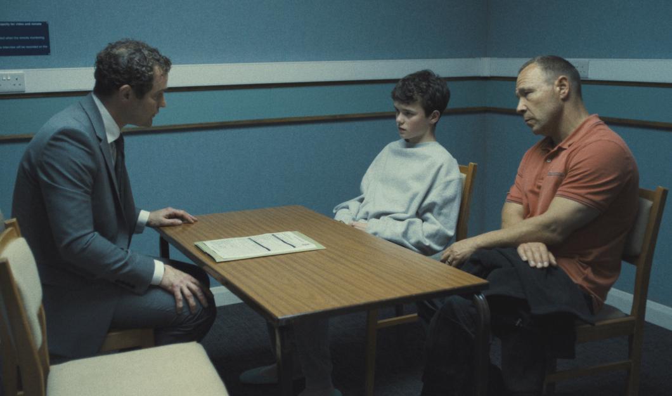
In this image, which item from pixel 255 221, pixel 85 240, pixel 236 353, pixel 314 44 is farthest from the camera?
pixel 314 44

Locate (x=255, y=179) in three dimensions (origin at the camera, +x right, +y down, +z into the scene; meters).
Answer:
(-0.42, -0.10, 3.69)

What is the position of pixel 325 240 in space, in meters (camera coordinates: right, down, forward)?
(-0.03, 0.14, 2.28)

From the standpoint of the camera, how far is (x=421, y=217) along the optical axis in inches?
105

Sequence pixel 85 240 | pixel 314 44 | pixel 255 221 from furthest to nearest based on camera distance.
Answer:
pixel 314 44 > pixel 255 221 > pixel 85 240

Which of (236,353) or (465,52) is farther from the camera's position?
(465,52)

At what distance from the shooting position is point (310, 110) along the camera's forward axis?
12.3ft

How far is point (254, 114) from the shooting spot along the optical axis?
11.8 feet

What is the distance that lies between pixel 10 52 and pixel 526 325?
2434 millimetres

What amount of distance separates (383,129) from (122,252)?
2.17 metres

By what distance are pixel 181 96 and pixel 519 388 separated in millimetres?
2149

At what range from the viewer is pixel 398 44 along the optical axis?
394 cm

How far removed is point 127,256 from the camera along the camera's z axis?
210cm

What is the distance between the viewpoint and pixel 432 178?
2643 mm

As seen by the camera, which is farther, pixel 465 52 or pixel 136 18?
pixel 465 52

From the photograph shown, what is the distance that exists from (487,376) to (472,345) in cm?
10

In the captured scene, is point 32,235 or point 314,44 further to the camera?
point 314,44

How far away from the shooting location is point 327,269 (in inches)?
77.3

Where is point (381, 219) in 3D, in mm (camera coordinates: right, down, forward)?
(174, 81, 2666)

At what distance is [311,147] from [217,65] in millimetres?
677

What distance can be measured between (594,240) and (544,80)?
1.84 feet

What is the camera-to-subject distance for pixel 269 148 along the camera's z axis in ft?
12.1

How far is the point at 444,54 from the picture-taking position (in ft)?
13.4
